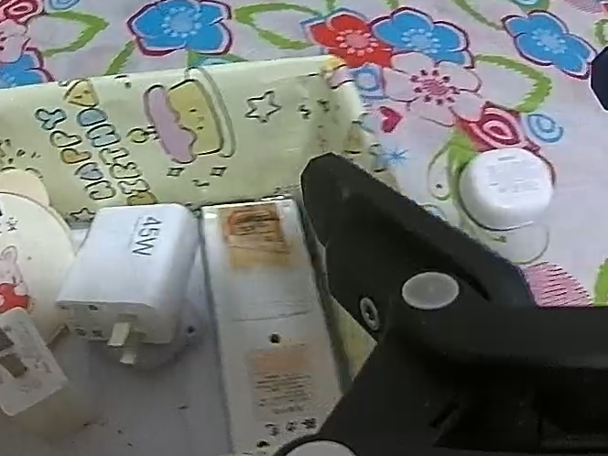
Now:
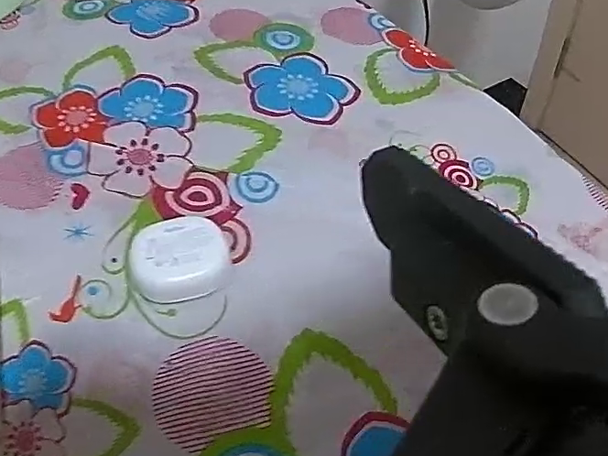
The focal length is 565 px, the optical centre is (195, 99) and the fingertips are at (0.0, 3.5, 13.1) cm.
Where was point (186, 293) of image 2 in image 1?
[516, 221]
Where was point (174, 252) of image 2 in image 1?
[514, 180]
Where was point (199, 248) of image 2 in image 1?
[534, 178]
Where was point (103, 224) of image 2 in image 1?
[418, 150]
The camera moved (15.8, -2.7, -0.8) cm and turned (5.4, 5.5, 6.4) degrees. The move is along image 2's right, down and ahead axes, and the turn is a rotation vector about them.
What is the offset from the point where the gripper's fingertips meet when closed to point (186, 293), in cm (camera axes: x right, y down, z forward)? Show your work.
Same point in image 1: (516, 221)
Lens distortion: too large to triangulate
Depth by eye ≈ 27.2 cm
Right of the camera ≈ -0.5 cm
Down from the camera ≈ 9.7 cm
Offset = (right, down, depth) - fingertips = (-0.5, 9.7, 27.2) - (0.0, 3.5, 13.1) = (-0.5, 6.2, 14.1) cm
Would closing now pinch that exact spot? no
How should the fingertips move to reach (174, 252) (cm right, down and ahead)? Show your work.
Same point in image 1: (514, 180)
Lens distortion: too large to triangulate
Depth by eye ≈ 28.1 cm
Right of the camera ≈ -1.1 cm
Down from the camera ≈ 7.8 cm
Offset = (right, down, depth) - fingertips = (-1.1, 7.8, 28.1) - (0.0, 3.5, 13.1) = (-1.1, 4.3, 15.0) cm
Would closing now pinch that exact spot? no
